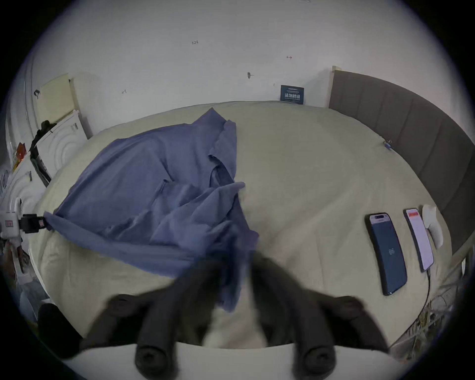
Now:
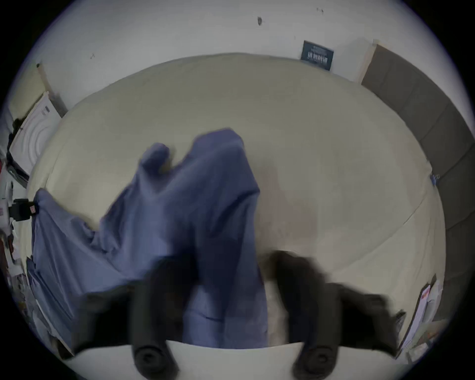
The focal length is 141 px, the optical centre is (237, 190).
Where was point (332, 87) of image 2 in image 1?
[295, 113]
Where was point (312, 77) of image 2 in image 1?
[282, 110]
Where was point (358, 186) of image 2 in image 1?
[297, 145]
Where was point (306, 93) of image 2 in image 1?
[274, 118]
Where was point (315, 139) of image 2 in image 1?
[274, 134]
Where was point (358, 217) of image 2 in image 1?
[298, 154]
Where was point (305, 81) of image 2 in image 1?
[276, 113]
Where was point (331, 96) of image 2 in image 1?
[291, 117]
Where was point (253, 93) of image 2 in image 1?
[245, 122]
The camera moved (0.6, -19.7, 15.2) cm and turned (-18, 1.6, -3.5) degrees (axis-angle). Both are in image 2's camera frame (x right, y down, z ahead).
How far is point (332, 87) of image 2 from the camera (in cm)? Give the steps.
Match in image 1: (295, 113)
Lens distortion: too large to triangulate
Depth ~ 27.2 cm
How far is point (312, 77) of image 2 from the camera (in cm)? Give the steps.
Match in image 1: (282, 110)
Lens distortion: too large to triangulate
Depth ~ 29.6 cm
